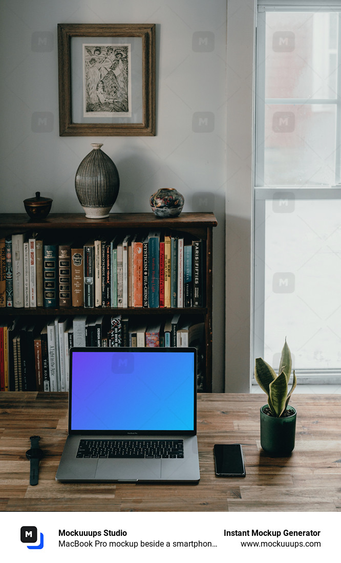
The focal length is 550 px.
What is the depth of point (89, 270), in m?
2.604
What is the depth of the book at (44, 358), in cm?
267.6
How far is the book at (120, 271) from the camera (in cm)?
260.9
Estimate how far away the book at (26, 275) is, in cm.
261.9
